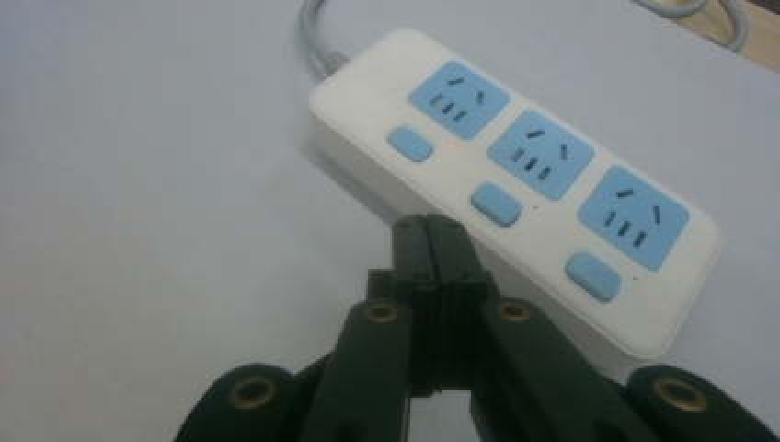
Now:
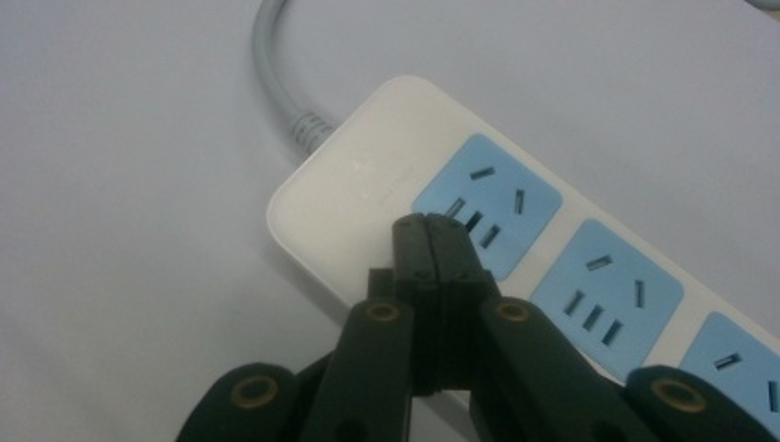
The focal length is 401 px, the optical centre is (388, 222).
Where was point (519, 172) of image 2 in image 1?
[480, 82]
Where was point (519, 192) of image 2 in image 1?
[480, 93]
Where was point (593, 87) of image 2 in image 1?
[541, 58]
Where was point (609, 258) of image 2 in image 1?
[542, 131]
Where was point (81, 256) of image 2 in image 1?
[168, 146]
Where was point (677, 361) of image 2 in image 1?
[590, 191]
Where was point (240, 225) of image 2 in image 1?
[283, 131]
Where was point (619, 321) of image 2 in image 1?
[549, 167]
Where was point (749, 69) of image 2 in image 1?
[655, 51]
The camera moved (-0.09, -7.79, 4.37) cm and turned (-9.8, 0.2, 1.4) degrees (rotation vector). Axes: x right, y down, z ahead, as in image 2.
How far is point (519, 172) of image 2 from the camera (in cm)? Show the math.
Same point in image 1: (480, 82)
Lens distortion: small
With the camera's turn undone = (480, 82) rotated by (9.8, -0.2, -1.4) degrees = (481, -3)
Disparity in y = -3 - 172 = -175 px
Pixels from centre = -3 - 222 = -225 px
Depth = (focal length * move down - pixels from centre * move ahead) / disparity = (401 * (-7.79) - (-225) * 4.37) / (-175) = (-3123.79 - (-983.25)) / (-175) = -2140.54 / (-175) = 12.2 cm
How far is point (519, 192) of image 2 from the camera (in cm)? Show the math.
Same point in image 1: (480, 93)
Lens distortion: small
With the camera's turn undone = (480, 93) rotated by (9.8, -0.2, -1.4) degrees = (481, 10)
Disparity in y = 10 - 192 = -182 px
Pixels from centre = 10 - 222 = -212 px
Depth = (focal length * move down - pixels from centre * move ahead) / disparity = (401 * (-7.79) - (-212) * 4.37) / (-182) = (-3123.79 - (-926.44)) / (-182) = -2197.35 / (-182) = 12.1 cm
